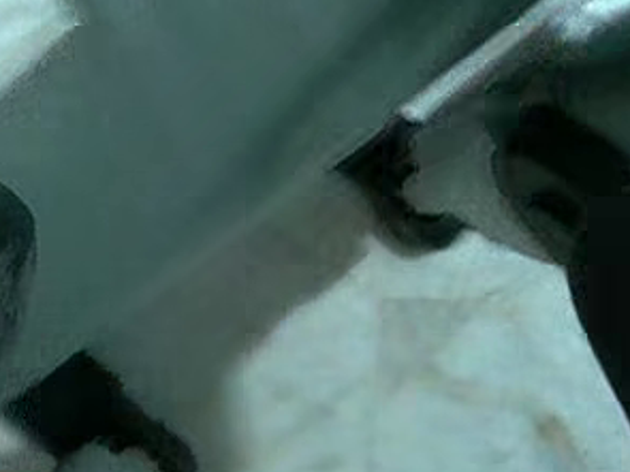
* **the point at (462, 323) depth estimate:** 697 mm
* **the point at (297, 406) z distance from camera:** 671 mm
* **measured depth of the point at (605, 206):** 106 mm
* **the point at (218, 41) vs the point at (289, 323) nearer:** the point at (218, 41)
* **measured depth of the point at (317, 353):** 669 mm
